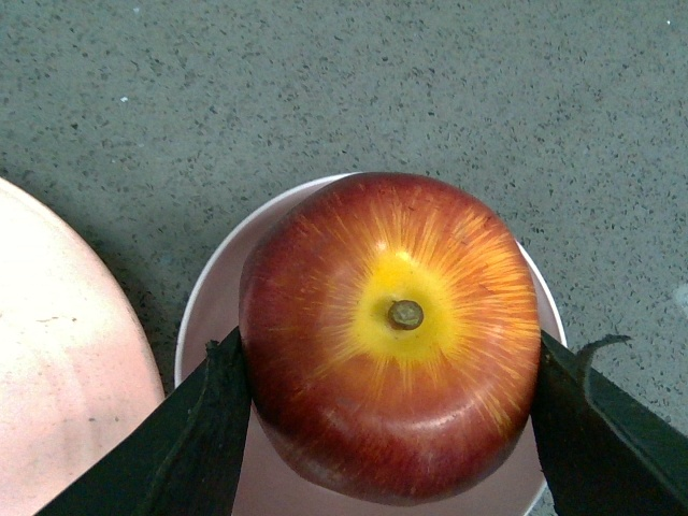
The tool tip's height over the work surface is 71 mm.
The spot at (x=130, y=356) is 26 mm above the work surface.
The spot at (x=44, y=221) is 30 mm above the work surface.
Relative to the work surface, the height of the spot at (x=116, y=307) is 29 mm.
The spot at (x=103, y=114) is 0 mm above the work surface.
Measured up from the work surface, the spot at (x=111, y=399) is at 16 mm.
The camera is 170 mm above the work surface.
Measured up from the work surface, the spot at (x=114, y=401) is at 17 mm.
